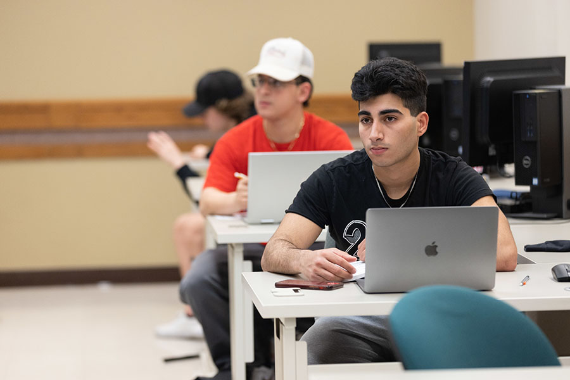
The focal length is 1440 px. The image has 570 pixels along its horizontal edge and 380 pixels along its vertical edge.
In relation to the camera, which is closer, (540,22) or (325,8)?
(540,22)

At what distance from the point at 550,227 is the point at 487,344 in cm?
250

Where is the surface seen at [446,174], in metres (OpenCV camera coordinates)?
(0.45, -0.04, 4.03)

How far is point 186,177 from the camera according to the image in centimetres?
755

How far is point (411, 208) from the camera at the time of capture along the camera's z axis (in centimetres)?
308

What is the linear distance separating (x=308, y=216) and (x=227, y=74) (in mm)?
4062

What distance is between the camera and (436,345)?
247 centimetres

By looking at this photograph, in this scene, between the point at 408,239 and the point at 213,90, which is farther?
the point at 213,90

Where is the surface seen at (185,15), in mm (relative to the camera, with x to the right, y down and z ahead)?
(-670, -1179, 9703)

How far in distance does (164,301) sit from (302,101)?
3.27 meters

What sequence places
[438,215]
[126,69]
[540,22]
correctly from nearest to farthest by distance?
1. [438,215]
2. [540,22]
3. [126,69]

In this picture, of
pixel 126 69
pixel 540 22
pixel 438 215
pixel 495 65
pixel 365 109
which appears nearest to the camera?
pixel 438 215

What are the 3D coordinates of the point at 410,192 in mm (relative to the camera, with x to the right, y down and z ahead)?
(348, 8, 3991)

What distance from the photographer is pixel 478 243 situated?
317 centimetres

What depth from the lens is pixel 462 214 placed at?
3100 millimetres

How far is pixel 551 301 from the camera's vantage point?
315cm

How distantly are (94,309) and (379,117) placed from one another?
5.09m

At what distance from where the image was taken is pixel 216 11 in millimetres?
9741

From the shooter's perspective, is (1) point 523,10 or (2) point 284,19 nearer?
(1) point 523,10

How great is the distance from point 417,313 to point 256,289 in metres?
0.97

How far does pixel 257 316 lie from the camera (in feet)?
18.7

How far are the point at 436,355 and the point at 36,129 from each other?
7460mm

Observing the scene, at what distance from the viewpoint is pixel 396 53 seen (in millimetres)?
8200
